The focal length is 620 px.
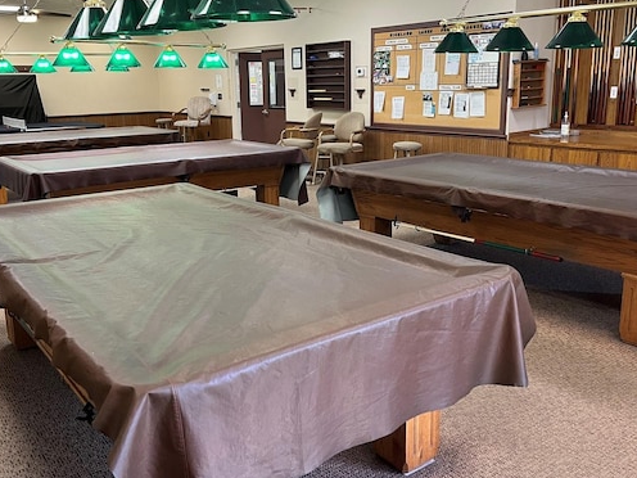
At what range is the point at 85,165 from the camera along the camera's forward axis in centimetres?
484

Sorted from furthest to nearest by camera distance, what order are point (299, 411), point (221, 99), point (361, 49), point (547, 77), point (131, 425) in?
1. point (221, 99)
2. point (361, 49)
3. point (547, 77)
4. point (299, 411)
5. point (131, 425)

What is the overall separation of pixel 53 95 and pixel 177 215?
9.61 m

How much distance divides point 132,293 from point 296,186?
3.76 m

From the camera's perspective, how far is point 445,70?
23.0ft

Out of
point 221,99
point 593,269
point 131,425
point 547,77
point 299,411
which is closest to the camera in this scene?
point 131,425

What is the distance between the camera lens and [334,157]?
8.30 meters

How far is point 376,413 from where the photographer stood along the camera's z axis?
1.72 m

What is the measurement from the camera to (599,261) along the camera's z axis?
3312 mm

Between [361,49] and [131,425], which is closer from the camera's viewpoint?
[131,425]

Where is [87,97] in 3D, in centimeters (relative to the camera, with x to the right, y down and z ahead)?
(-447, -275, 1171)

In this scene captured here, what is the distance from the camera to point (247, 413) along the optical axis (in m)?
1.44

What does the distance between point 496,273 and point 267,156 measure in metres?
3.62

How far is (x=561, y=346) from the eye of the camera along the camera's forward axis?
332cm

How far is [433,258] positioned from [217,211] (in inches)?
53.7

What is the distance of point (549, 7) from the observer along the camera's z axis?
6.54 meters

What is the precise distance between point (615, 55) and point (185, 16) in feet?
16.4

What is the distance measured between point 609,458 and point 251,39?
8.60 m

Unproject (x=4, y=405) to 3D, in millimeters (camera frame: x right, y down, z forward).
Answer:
(-1410, 746, 2743)

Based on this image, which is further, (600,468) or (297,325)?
(600,468)

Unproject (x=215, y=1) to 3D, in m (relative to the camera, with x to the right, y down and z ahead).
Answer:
(-0.39, -0.90, 2.30)

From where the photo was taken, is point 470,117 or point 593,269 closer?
point 593,269

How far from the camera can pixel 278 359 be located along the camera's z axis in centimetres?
146
